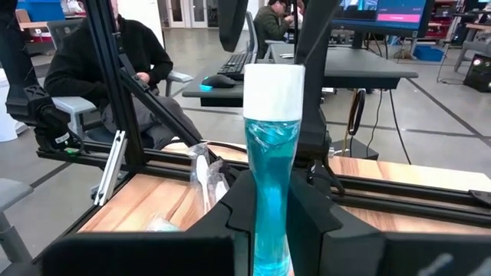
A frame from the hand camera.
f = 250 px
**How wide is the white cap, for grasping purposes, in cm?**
2.1 centimeters

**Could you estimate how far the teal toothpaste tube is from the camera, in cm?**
8.8 centimeters

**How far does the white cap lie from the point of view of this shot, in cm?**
8.5 centimeters

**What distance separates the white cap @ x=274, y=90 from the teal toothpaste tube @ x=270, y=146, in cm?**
1.9 centimeters

